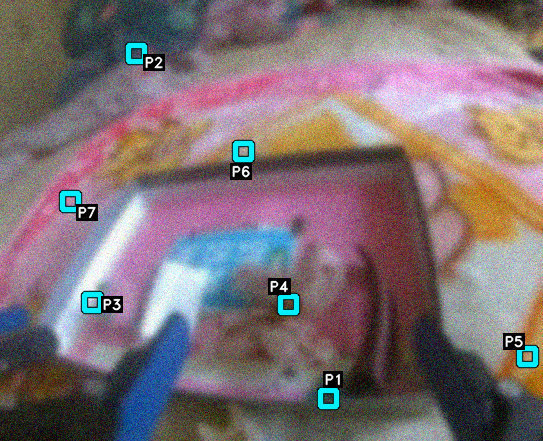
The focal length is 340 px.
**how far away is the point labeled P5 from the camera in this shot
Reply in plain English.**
Somewhere near 0.15 m.

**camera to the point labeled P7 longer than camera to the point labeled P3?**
yes

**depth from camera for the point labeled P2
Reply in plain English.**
Close to 1.03 m.

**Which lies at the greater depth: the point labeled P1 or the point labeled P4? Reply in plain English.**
The more distant is the point labeled P4.

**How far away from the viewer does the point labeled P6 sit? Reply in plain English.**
0.41 m.

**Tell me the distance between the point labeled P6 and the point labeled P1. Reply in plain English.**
I'd say 0.32 m.

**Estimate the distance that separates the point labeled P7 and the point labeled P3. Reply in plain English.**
0.26 m or so.

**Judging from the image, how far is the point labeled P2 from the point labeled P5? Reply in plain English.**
It's about 1.29 m.

